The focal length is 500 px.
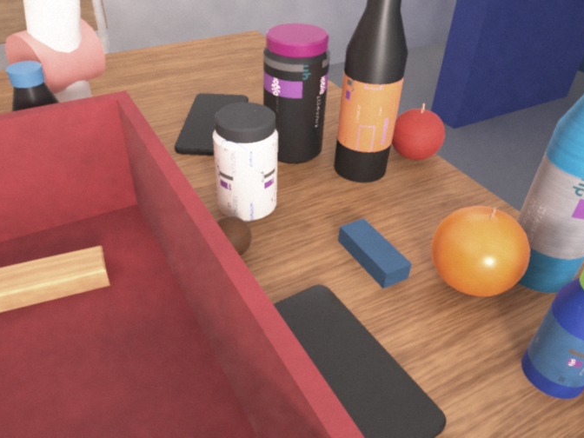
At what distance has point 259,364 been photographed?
266 mm

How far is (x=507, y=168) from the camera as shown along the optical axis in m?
2.23

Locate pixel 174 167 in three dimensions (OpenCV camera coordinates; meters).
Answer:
(-0.084, -0.037, 0.350)

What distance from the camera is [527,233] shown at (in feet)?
1.37

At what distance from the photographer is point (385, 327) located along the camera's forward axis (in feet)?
1.31

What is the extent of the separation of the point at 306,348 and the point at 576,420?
189 millimetres

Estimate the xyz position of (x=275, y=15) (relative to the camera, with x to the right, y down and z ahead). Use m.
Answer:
(-0.096, -1.113, 2.711)

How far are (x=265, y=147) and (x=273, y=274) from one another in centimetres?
11.3

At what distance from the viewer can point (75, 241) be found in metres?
0.46

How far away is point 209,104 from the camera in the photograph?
0.67m

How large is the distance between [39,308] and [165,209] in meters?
0.13

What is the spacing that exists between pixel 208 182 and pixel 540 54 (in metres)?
2.47

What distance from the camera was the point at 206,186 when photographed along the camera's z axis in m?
0.54

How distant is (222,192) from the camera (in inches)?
18.81

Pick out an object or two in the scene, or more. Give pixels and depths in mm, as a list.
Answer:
- bottle [582, 328]: 314 mm
- phone [360, 368]: 358 mm
- jar [246, 160]: 443 mm
